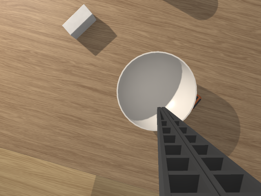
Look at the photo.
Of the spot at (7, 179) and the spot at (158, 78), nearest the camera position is the spot at (158, 78).
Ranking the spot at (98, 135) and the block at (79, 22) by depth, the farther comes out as the spot at (98, 135).
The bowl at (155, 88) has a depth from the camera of 447 mm.
